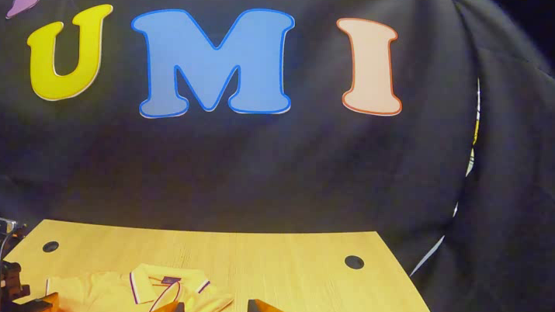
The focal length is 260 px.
1. distance from camera to point 420,230 (mm)? Leave out the unit.
719
2. I'd like to know which is nearer the camera: point 112,96 or point 389,189.
point 112,96
3. What distance separates point 347,243 from the camera (mm)? Leave out the unit.
656
4. Compare the depth of point 267,60 and point 220,280; which is closer to the camera?
point 220,280
5. what depth is point 303,261 at
(Unit: mm) Leave out the unit.
561
6. Give me the direct distance from point 220,280 to point 347,243. (Unit: mm) Leave out the unit.
379
7. Please determine how far apart point 267,60 and point 420,230 are. (Unit: mm) Leave out the unit.
740
